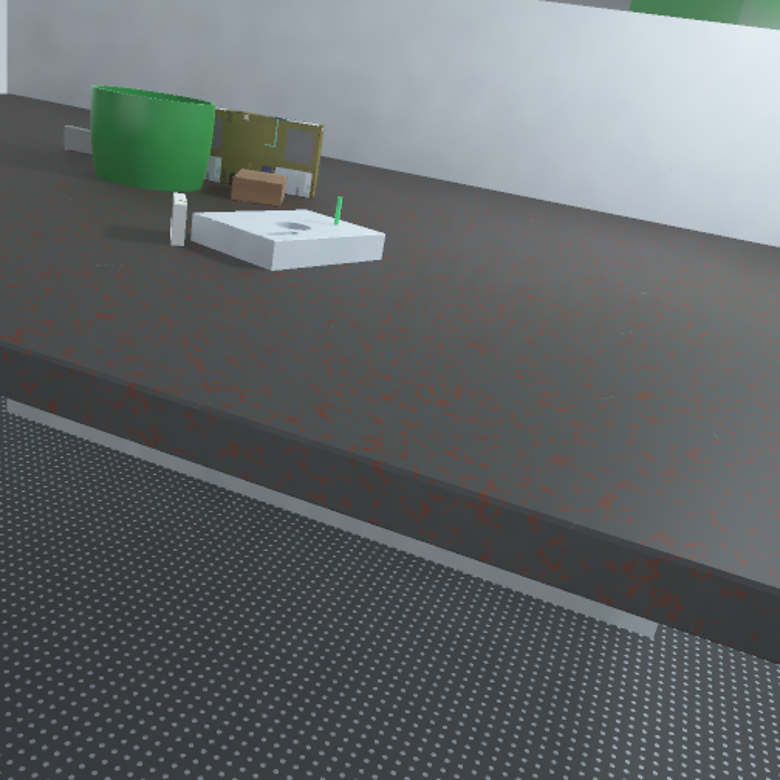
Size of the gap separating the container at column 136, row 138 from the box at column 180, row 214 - 8.2in
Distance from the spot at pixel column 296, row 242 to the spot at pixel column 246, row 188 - 11.5in
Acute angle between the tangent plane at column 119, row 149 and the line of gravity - 6°
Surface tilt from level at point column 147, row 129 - 88°
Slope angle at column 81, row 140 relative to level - 89°
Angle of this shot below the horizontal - 21°
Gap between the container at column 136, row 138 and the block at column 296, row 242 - 7.6in
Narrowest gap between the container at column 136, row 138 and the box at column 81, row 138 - 4.1in
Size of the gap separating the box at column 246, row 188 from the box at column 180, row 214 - 8.5in
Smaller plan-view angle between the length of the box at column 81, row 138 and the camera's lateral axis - 21°
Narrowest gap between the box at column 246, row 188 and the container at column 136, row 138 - 1.4in
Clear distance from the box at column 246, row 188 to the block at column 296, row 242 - 5.4in
